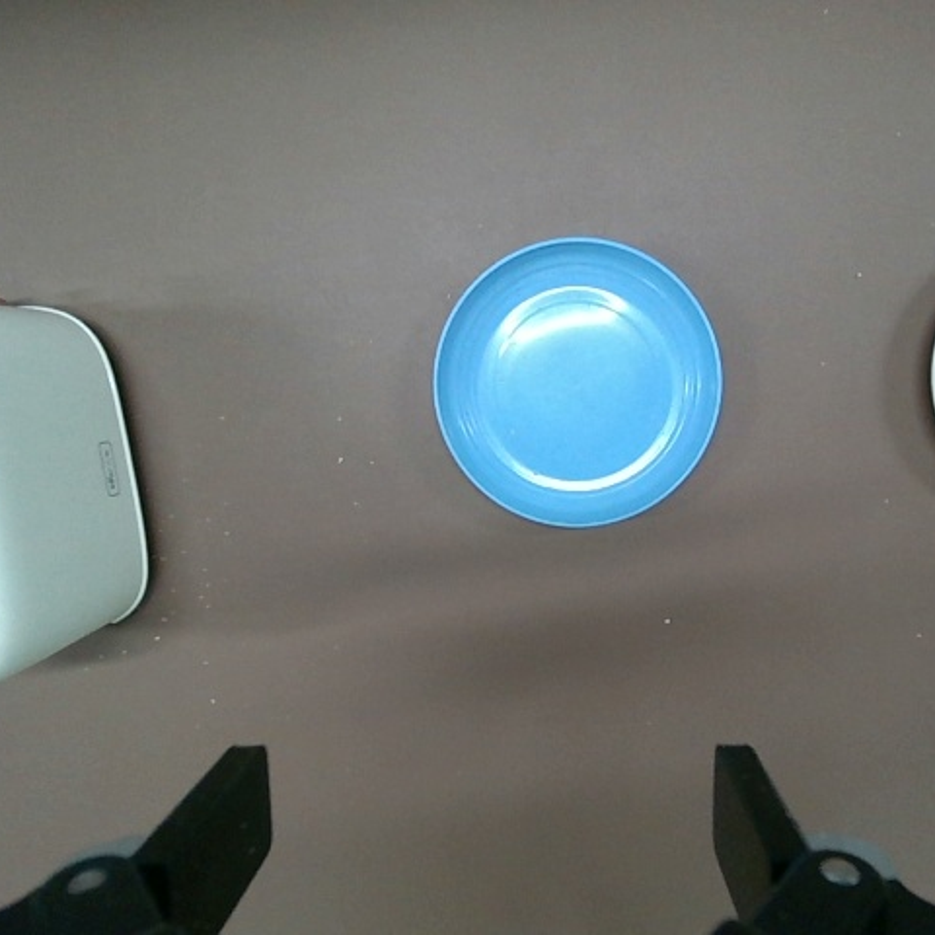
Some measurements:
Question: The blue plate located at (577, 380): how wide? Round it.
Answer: ~0.20 m

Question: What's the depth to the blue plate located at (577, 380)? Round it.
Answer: ~0.54 m

